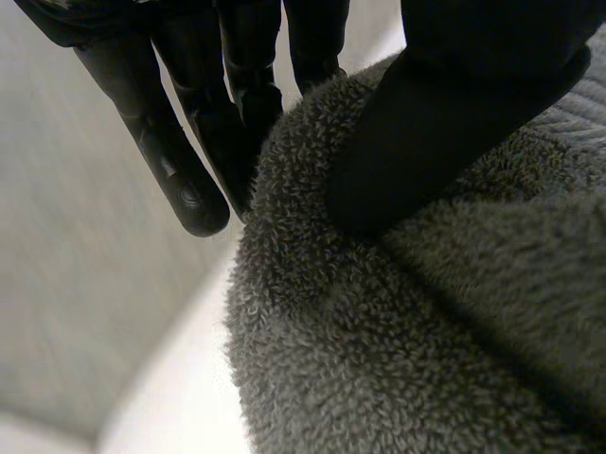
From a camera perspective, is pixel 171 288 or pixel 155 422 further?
pixel 171 288

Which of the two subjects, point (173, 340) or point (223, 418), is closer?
point (223, 418)

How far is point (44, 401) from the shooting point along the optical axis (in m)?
0.605

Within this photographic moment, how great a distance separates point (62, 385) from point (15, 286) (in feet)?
0.600

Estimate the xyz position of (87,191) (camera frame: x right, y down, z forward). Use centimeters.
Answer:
(-35.2, -6.3, 60.0)

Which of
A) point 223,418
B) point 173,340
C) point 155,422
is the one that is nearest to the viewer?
point 223,418

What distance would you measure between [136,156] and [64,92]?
0.451ft

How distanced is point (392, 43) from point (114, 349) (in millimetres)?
796

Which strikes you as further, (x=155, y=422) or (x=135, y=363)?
(x=135, y=363)

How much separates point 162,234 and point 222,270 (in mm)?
124

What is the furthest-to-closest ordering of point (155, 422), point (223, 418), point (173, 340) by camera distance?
point (173, 340)
point (155, 422)
point (223, 418)

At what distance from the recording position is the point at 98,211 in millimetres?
611

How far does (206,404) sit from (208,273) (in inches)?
10.80

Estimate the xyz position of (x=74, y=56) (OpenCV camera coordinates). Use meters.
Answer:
(-0.357, -0.271, 0.572)

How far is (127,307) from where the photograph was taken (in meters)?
0.646

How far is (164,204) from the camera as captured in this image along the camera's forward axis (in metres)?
0.655

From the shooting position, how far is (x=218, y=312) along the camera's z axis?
1.969 feet

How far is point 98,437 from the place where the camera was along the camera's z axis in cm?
63.8

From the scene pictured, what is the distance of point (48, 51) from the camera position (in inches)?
21.93

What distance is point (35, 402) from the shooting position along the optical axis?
0.599m

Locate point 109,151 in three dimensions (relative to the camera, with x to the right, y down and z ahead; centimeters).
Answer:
(-32.0, -12.9, 60.8)

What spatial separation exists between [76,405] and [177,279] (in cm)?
26.5

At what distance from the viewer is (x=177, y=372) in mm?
579
